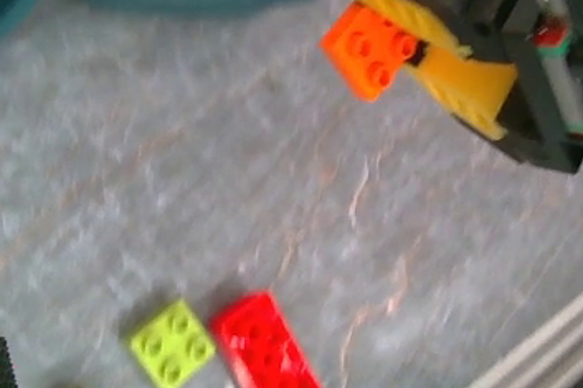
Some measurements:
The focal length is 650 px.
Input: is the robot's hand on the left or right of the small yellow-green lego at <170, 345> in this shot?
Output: right
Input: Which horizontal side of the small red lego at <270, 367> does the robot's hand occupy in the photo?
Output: right
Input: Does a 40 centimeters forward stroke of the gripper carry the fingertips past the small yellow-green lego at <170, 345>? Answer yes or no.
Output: yes
